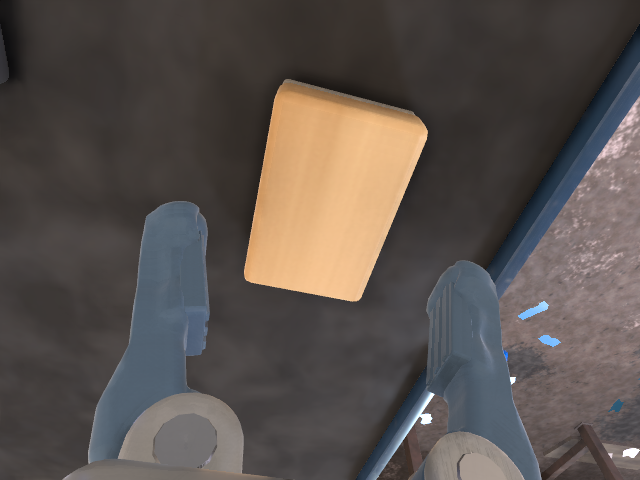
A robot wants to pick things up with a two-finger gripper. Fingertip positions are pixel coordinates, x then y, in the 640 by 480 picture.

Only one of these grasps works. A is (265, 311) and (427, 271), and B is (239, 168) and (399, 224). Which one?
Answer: B

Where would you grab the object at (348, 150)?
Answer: [[235, 172], [408, 211]]

